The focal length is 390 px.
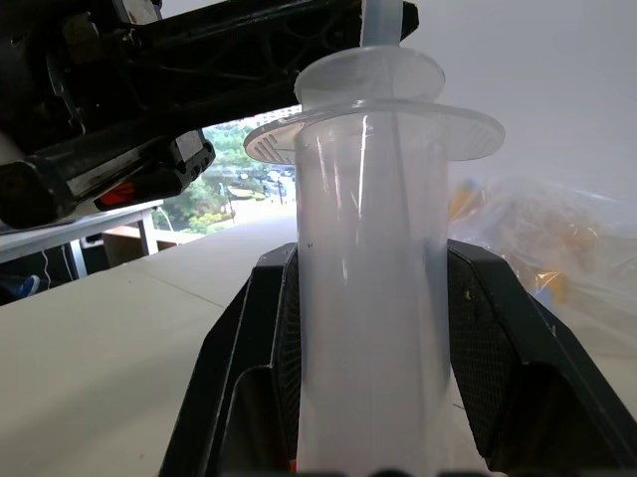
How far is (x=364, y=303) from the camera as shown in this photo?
0.262ft

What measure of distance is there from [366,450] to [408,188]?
0.056 metres

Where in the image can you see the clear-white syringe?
[371, 299]

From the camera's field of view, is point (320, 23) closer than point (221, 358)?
No

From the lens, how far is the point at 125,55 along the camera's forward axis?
9.8 cm

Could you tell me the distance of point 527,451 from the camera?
0.061 m

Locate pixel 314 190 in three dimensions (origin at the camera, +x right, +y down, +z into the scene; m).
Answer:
(0.000, -0.010, 0.086)

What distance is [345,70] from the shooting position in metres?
0.083

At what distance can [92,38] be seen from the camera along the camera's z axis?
98 millimetres

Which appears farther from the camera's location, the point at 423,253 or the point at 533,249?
the point at 533,249

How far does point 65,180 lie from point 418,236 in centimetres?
7.2

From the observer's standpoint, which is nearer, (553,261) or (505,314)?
(505,314)

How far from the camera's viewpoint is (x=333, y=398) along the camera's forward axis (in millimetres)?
84

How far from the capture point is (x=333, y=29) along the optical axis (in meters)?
0.090

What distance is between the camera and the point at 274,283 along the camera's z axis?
7.7 centimetres

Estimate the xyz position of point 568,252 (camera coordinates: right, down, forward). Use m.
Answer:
(0.252, 0.015, 0.384)

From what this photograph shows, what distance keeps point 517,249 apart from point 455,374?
0.353 m
